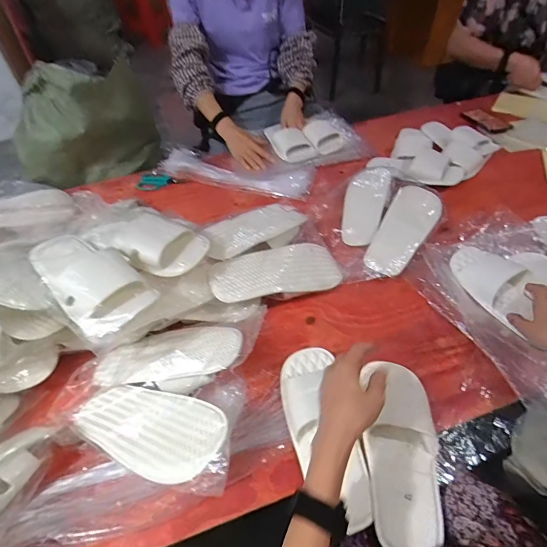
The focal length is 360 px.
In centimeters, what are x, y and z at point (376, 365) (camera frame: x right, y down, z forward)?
(16.8, 15.1, 59.2)

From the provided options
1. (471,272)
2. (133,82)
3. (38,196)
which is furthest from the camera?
(133,82)

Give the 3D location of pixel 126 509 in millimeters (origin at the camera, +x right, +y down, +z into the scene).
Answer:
(-197, 315, 485)

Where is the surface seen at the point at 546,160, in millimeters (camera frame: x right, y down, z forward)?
(718, -299, 956)

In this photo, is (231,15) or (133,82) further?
(231,15)

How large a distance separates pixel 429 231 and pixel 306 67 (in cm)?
76.5

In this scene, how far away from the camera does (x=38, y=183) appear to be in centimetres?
108.9

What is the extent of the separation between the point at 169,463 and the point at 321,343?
0.32 meters

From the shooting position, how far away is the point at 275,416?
1.841 ft

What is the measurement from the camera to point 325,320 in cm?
68.4

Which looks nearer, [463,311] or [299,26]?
[463,311]

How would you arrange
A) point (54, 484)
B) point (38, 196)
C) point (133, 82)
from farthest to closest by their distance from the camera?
point (133, 82) → point (38, 196) → point (54, 484)

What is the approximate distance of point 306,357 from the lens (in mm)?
609

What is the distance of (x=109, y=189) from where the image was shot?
1.05 metres

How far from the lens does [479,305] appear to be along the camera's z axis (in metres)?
0.68

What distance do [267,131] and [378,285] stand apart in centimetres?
76.5

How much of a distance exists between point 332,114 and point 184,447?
1.17 meters

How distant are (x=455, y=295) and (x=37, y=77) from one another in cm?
111.5

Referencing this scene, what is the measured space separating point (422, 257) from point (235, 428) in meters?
0.49

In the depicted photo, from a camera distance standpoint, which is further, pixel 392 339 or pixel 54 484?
pixel 392 339

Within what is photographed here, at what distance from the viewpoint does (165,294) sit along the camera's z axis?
609mm

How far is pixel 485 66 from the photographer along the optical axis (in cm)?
144.5

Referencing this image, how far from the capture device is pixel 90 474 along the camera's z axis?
517mm
